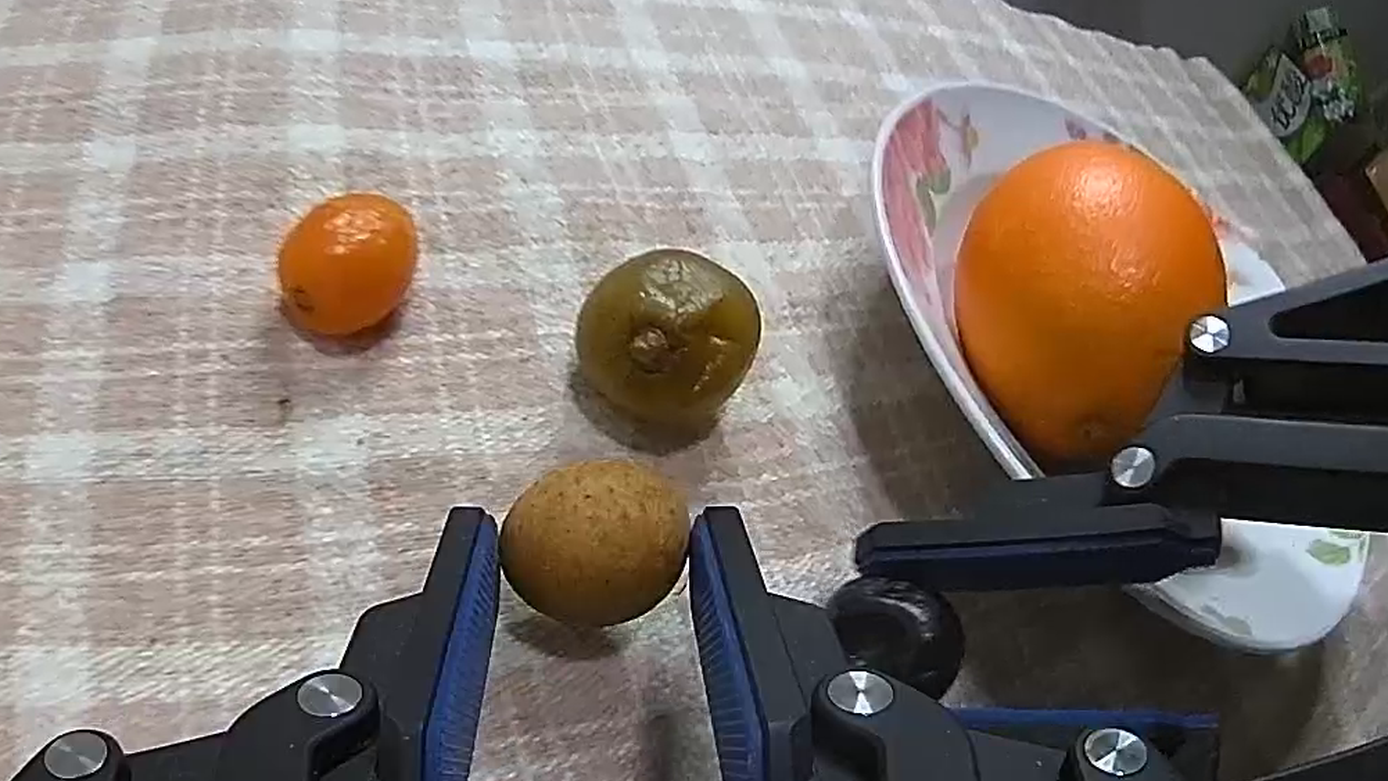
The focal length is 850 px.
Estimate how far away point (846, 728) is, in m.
0.073
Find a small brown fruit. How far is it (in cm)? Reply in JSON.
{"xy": [599, 534], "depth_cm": 11.5}
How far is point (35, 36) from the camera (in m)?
0.183
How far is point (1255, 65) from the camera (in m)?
0.691
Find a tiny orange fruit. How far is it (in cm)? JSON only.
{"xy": [352, 253], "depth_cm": 14.7}
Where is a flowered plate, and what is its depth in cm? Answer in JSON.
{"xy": [1277, 591], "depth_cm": 14.4}
